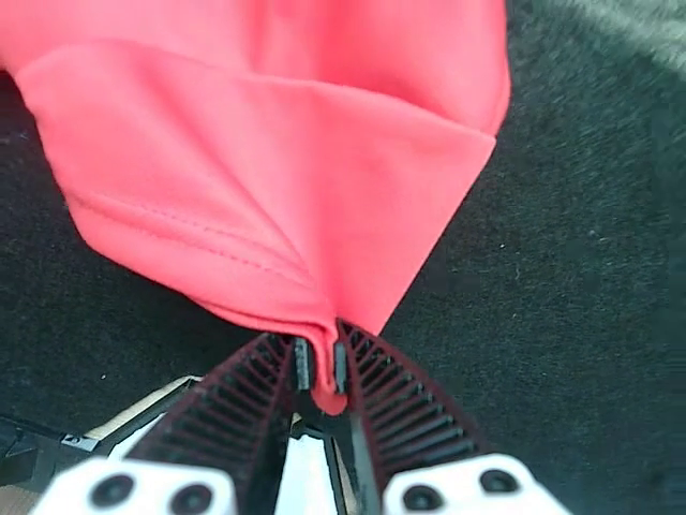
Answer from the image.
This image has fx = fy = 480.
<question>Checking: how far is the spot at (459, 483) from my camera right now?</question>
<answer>0.075m.</answer>
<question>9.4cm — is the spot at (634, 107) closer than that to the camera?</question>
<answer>No.</answer>
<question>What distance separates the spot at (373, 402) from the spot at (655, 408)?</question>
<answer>0.198m.</answer>
